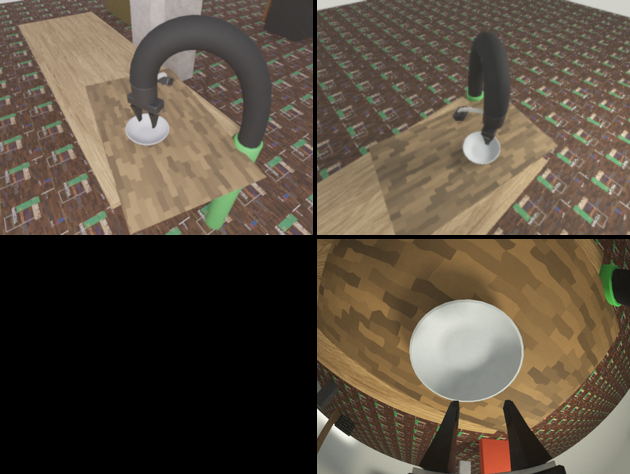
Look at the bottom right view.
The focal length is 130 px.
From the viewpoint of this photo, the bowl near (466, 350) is 18.5cm away.
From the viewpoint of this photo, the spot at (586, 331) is 17.4cm away.
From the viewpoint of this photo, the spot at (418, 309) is 15.8cm away.
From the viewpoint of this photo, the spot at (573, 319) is 16.5cm away.
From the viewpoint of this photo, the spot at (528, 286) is 14.5cm away.
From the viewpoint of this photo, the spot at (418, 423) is 132.0cm away.
